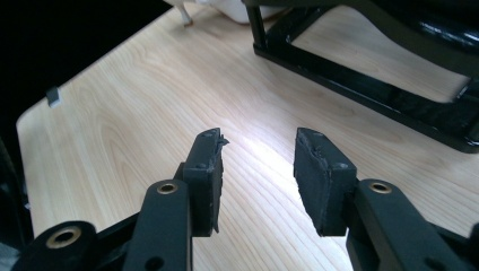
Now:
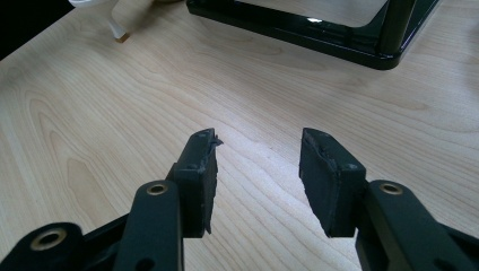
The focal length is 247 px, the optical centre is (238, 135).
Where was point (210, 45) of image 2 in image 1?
[278, 95]
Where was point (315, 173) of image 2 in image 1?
on the gripper
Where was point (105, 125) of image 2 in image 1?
[175, 167]
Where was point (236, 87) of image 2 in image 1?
hidden
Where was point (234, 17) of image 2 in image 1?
[304, 69]
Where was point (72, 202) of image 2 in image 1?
hidden
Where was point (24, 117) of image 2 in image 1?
[97, 144]
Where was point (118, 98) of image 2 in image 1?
[186, 139]
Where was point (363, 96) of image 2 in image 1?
[444, 180]
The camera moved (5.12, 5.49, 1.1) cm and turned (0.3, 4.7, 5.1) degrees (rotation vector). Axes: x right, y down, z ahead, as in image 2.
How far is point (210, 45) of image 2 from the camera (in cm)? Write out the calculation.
Same point in image 1: (278, 95)
Lens distortion: small
Corrected for the turn = (278, 95) rotated by (-0.3, -4.7, -5.1) degrees = (254, 94)
Disparity in y = 94 - 45 = 49 px
Pixels from centre = 94 - 135 = -41 px
Depth = (focal length * move down - pixels from centre * move ahead) / disparity = (247 * 5.49 - (-41) * 1.1) / 49 = (1356.03 - (-45.1)) / 49 = 1401.13 / 49 = 28.6 cm
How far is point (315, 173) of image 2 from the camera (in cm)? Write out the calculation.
Same point in image 1: it moves with the camera, so can't triangulate
Depth by eye ~ 8.6 cm
